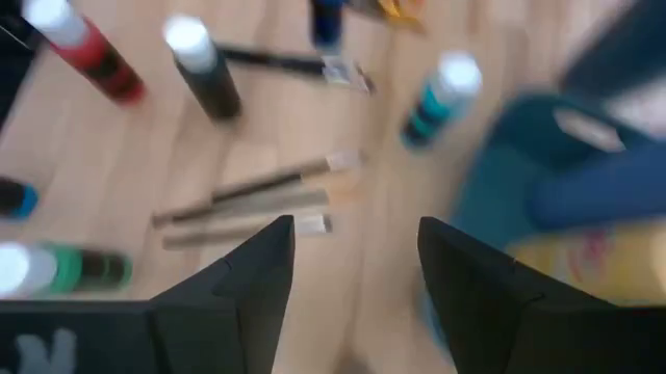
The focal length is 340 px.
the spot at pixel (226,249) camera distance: 27.7 centimetres
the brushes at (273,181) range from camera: 29.1 centimetres
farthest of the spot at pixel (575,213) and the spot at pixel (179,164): the spot at pixel (179,164)
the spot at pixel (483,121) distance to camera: 31.6 centimetres
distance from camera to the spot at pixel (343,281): 27.5 centimetres
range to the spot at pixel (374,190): 29.5 centimetres
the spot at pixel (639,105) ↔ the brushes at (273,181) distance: 36.4 centimetres
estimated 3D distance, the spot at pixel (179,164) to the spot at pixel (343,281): 17.2 centimetres
